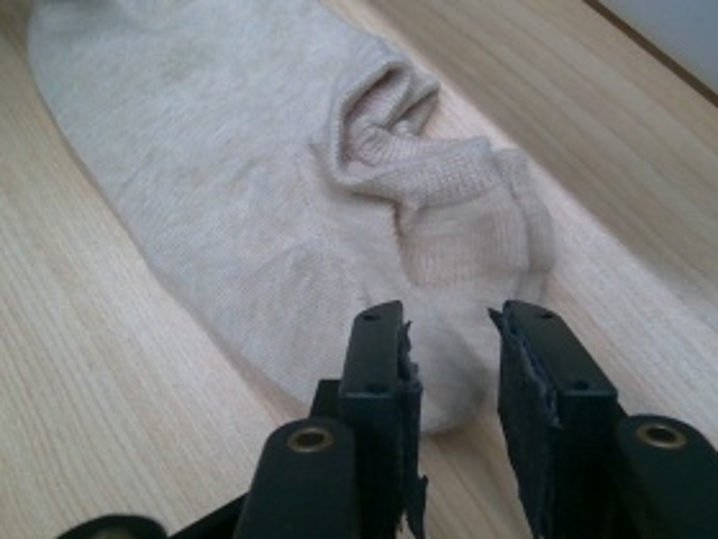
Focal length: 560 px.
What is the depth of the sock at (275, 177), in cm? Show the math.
Physical size ≈ 9.3 cm
Edge pixels: (190, 307), (370, 36)
Size in pixels = √((370 - 190)² + (307 - 36)²) = 325 px
Depth = focal length · physical size / size in pixels = 560 · 9.3 / 325 = 16.0 cm
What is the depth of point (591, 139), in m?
0.147
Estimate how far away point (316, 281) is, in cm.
14.4
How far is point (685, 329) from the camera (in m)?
0.131
